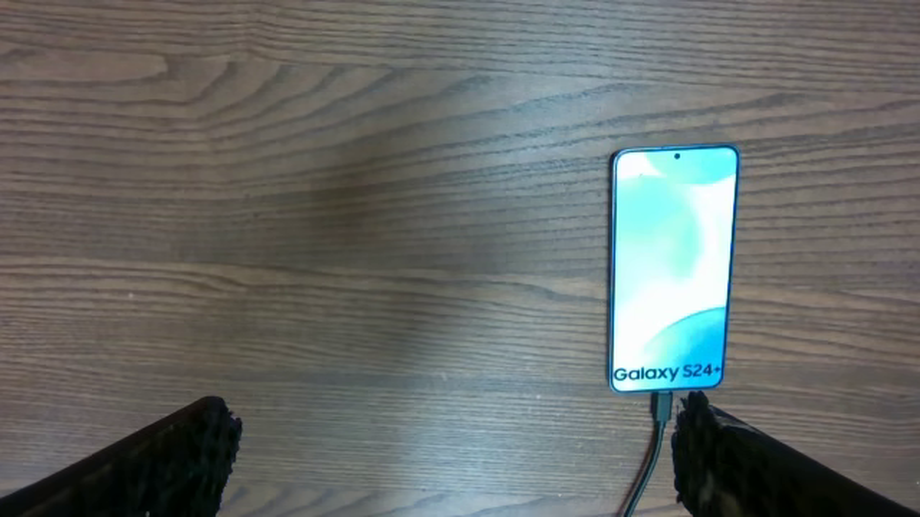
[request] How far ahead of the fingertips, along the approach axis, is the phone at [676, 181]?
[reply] Looks like 198 millimeters.
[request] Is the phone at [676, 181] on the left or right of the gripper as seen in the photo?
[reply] Pretty sure it's right.
